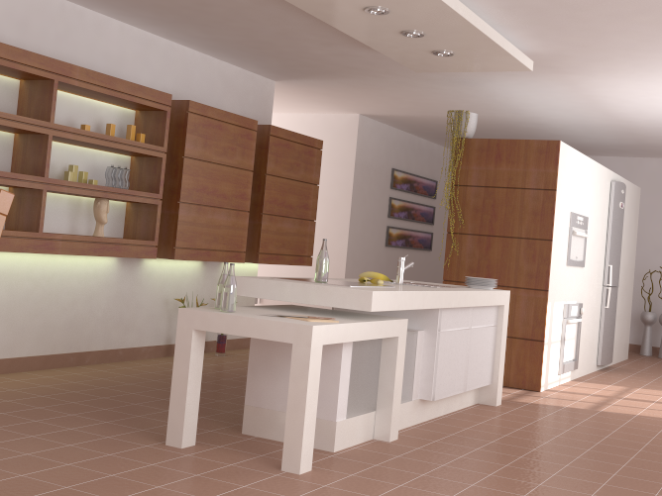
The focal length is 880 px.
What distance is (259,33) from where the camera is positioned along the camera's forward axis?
251 inches

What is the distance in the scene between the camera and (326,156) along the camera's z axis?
9892 millimetres

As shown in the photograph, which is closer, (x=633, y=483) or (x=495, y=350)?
(x=633, y=483)

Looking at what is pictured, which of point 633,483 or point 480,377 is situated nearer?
point 633,483

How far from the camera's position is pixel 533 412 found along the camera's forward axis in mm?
5906

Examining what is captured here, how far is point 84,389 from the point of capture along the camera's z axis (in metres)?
5.49

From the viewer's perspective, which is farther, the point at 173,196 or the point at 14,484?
the point at 173,196

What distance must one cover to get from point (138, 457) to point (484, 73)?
4357mm

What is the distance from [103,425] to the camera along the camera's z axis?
14.9 ft

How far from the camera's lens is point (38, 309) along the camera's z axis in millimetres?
6019

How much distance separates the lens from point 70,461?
3.80m

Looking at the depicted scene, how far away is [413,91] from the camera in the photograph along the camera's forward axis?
26.5ft

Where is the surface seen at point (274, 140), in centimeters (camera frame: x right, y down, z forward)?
(-49, -94, 763)

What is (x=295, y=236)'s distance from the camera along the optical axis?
8.06 metres

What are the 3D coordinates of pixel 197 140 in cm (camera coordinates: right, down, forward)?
(-101, -82, 673)

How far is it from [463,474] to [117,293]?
11.4 ft

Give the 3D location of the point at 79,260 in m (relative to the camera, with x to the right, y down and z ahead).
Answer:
(-1.76, 0.09, 6.31)

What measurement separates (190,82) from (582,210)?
3540mm

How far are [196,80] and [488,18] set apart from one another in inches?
110

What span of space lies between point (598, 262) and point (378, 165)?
296cm

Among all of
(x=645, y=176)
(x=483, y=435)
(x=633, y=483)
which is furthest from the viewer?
(x=645, y=176)

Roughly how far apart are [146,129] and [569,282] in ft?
12.2

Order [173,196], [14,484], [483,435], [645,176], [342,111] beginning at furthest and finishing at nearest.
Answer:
[645,176], [342,111], [173,196], [483,435], [14,484]
